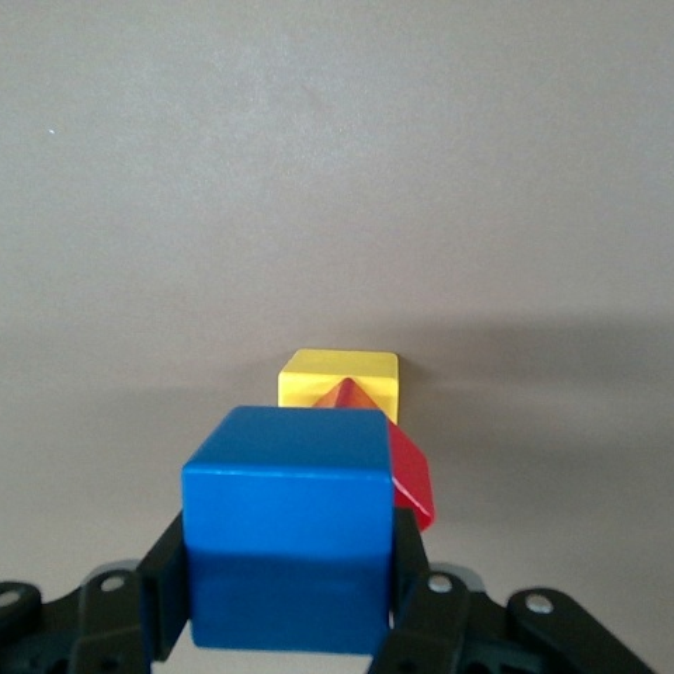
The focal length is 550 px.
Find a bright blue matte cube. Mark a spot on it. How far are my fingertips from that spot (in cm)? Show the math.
Where the fingertips would meet: pixel (300, 537), depth ~ 16.4 cm
Bright blue matte cube: pixel (289, 545), depth ~ 13.3 cm
Ahead = object depth - fingertip depth = 13.3 - 16.4 = -3.1 cm
Right of the fingertips ~ -0.1 cm
Down from the fingertips ~ -0.9 cm
Distance = sqrt(ahead**2 + right**2 + down**2) = sqrt((-3.1)**2 + (-0.1)**2 + (-0.9)**2) = 3.2 cm
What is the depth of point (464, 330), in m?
0.259
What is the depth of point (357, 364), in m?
0.241
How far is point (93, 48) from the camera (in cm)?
24.9
